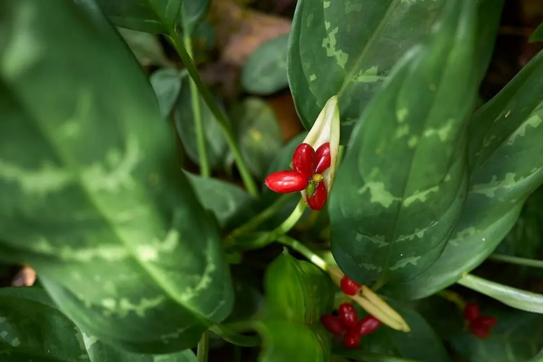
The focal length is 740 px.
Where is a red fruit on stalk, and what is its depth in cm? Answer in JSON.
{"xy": [286, 182], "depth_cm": 27.2}
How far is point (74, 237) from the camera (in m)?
0.213
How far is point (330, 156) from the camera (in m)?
0.269
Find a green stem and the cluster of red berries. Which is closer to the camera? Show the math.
Green stem: pixel (216, 113), depth ≈ 34.3 cm
Cluster of red berries: pixel (304, 175), depth ≈ 27.1 cm
Comparison: 27.1 < 34.3
Closer: cluster of red berries
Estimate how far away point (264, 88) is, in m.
0.438
